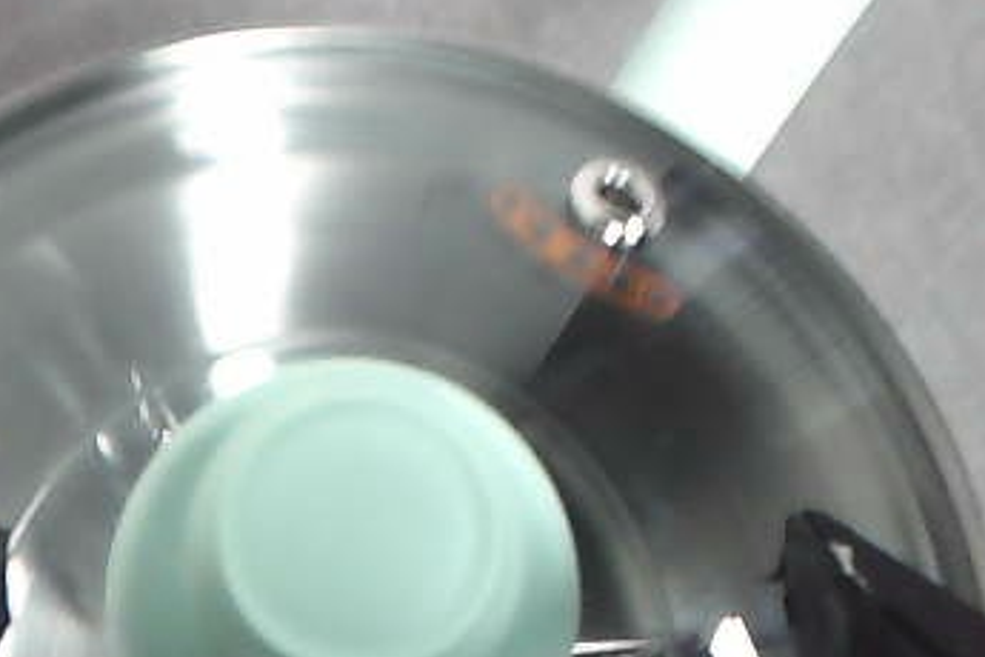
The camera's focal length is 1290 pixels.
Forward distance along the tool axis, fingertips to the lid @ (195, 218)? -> Still 65 mm.
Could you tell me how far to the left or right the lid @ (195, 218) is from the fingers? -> Looks like 29 mm left.
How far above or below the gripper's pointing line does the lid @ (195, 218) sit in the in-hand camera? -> A correction of 12 mm up.
